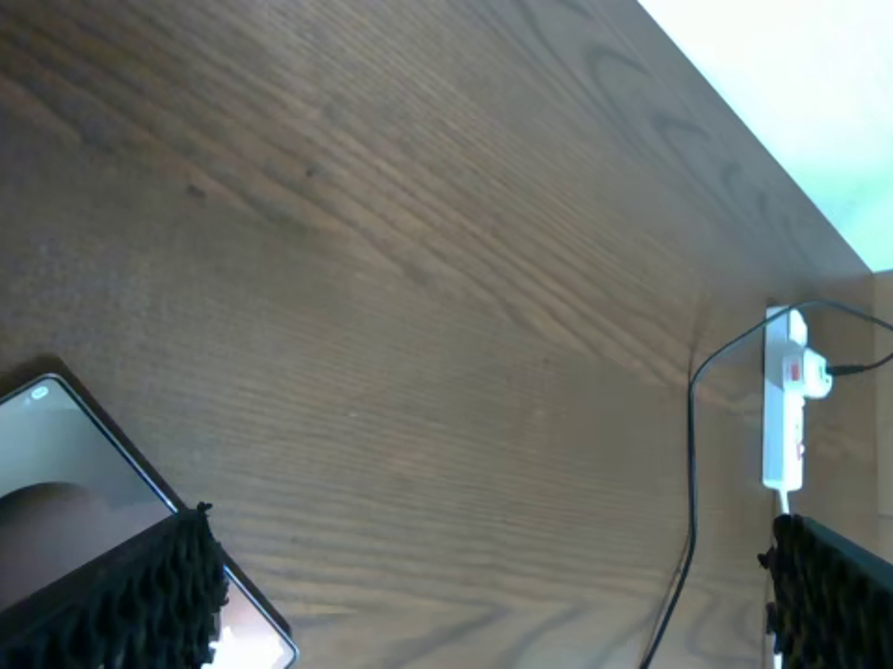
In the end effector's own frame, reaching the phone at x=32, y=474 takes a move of 18cm to the left, 7cm down and 10cm forward.
